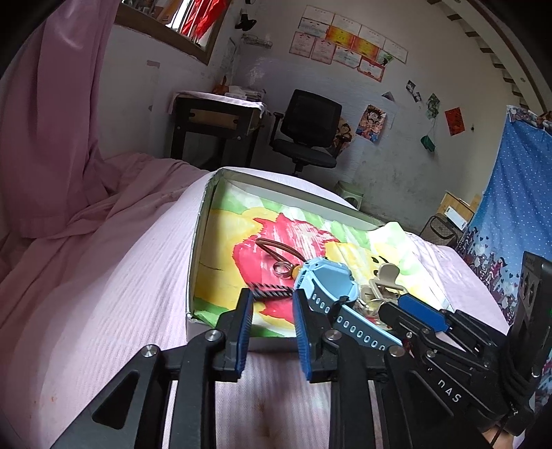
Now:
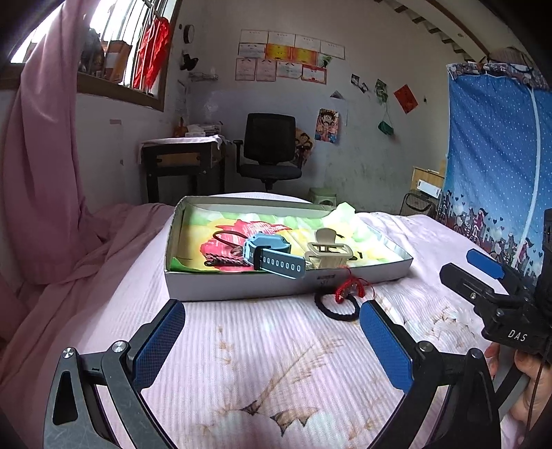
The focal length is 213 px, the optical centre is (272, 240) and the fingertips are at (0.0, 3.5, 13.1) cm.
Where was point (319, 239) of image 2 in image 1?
[382, 277]
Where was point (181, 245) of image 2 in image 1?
[207, 242]
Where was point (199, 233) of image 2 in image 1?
[232, 225]
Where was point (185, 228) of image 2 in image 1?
[214, 213]
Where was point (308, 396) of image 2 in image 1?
out of view
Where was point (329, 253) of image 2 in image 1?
[390, 297]
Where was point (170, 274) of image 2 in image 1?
[192, 323]
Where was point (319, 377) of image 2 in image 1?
out of view
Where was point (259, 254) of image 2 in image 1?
[335, 311]
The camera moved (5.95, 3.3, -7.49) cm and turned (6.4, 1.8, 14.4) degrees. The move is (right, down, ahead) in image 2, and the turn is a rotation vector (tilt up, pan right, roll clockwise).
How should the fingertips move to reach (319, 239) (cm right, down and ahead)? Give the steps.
In image 1: (382, 277)
Lens distortion: too large to triangulate
Estimated depth ≈ 28.5 cm
Right of the camera ≈ 6.5 cm
Down from the camera ≈ -0.1 cm
From the fingertips = (right, down, depth) - fingertips = (6.5, -0.1, 28.5) - (0.0, 3.5, 13.1) = (6.5, -3.6, 15.4) cm
Is that point where the fingertips would close? no
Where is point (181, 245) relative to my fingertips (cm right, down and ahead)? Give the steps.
In image 1: (207, 242)
Lens distortion: small
Corrected for the turn = (207, 242) rotated by (-6.4, -1.8, -14.4) degrees = (204, 283)
Shift in y = 283 - 245 = 38 px
Pixels from centre = 283 - 240 = 43 px
Depth = (focal length · move down - pixels from centre · move ahead) / shift = (213 · 3.3 - 43 · (-7.49)) / 38 = (702.9 - (-322.07)) / 38 = 1024.97 / 38 = 27.0 cm
Right of the camera ≈ -12.3 cm
Down from the camera ≈ 0.6 cm
From the fingertips = (right, down, depth) - fingertips = (-12.3, 0.6, 27.0) - (0.0, 3.5, 13.1) = (-12.3, -2.9, 13.9) cm
Is that point where the fingertips would close? no
